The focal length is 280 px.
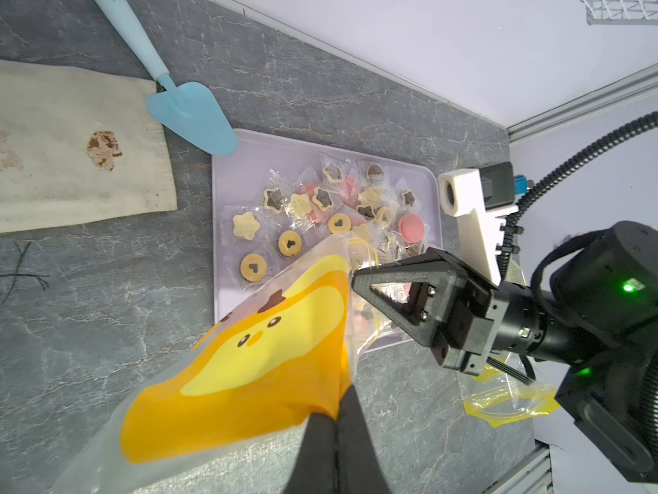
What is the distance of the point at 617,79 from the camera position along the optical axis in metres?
0.535

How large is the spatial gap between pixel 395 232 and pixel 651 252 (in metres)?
0.289

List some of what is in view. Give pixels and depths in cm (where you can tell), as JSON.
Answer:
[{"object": "blue scoop", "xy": [191, 116], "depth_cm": 30.3}, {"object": "stained cream cloth", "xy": [39, 145], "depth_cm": 23.8}, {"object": "ziploc bag", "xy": [257, 350]}]

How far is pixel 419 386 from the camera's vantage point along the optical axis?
0.456m

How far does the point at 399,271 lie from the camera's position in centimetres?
22.0

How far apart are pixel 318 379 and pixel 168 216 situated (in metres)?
0.269

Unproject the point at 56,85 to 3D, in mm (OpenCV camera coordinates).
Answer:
(-243, -135, 246)

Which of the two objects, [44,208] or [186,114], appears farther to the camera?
[186,114]

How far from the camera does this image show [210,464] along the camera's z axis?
0.960ft

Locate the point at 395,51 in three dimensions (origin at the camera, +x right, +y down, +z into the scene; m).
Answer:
(0.110, -0.300, 0.451)

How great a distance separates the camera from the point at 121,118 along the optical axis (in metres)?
0.269

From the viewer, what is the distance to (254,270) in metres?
0.321

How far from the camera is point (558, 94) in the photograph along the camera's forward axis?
0.580m

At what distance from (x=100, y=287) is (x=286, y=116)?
27.7 centimetres

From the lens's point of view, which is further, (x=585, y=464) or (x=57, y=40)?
(x=585, y=464)

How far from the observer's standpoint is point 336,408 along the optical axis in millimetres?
80

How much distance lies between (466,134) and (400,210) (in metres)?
0.273
